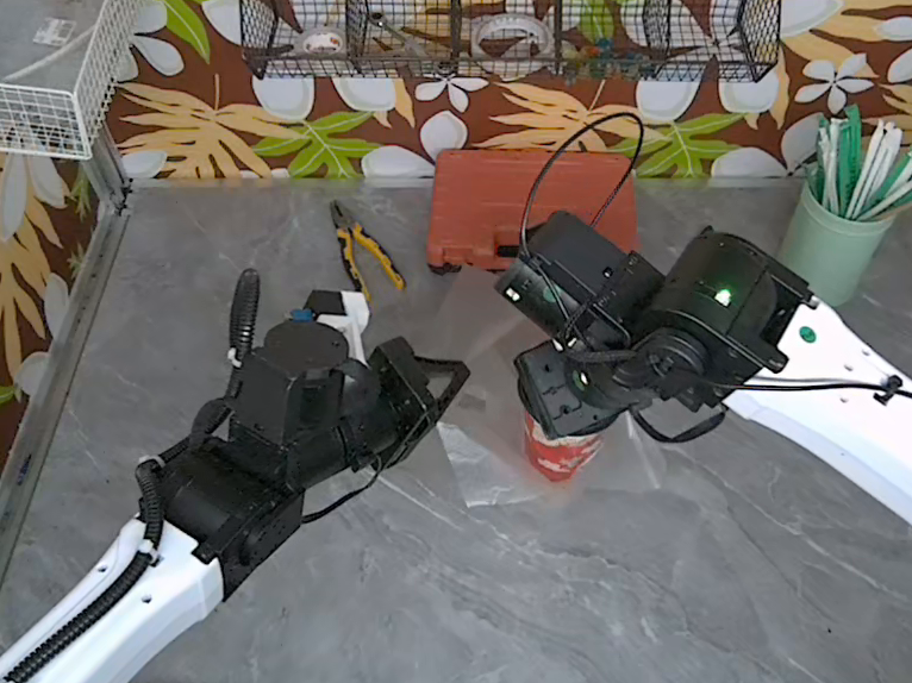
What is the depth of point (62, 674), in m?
0.455
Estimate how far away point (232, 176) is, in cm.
126.8
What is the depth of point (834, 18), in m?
1.055
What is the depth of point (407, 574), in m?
0.886
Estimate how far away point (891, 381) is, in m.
0.452
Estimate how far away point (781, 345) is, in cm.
44.6
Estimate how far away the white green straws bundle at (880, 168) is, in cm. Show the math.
Actual size ≈ 10.8 cm
Edges: (880, 121), (880, 214)
Size in pixels = 214 - 121 = 93 px
Focal length ≈ 870 px
Depth = focal length * actual size / size in pixels = 870 * 10.8 / 93 = 101.0 cm
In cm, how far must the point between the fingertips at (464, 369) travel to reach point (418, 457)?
8.8
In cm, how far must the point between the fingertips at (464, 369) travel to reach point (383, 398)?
11.2
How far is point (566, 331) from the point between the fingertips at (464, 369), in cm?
24.7
